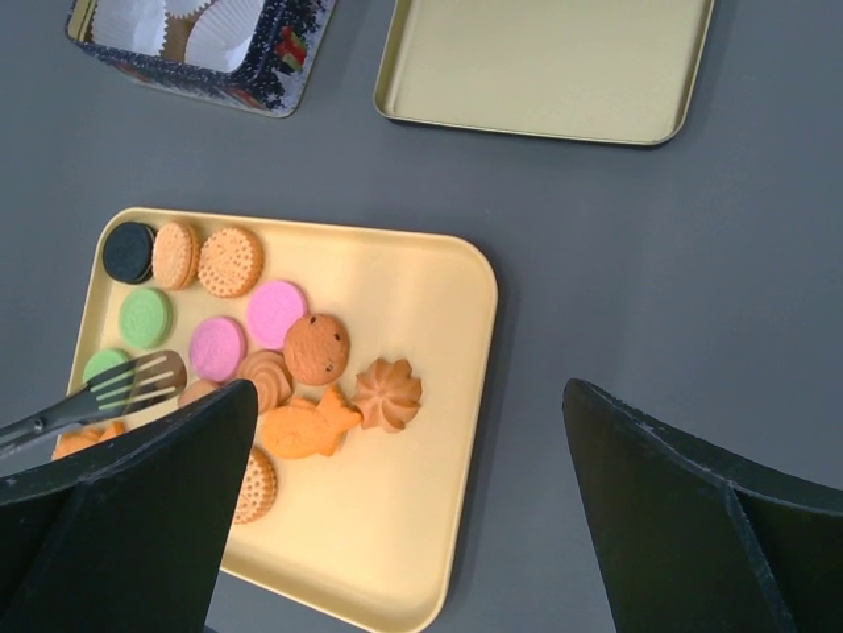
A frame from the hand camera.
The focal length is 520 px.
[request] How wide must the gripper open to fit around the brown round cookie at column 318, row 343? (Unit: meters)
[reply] 0.041 m
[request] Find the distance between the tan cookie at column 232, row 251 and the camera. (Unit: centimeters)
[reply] 33.9 cm
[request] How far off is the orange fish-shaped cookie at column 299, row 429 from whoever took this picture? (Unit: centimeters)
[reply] 30.7 cm
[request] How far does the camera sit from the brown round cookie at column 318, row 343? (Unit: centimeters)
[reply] 31.1 cm
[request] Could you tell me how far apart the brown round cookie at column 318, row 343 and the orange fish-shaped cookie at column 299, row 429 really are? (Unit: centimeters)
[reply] 5.2 cm
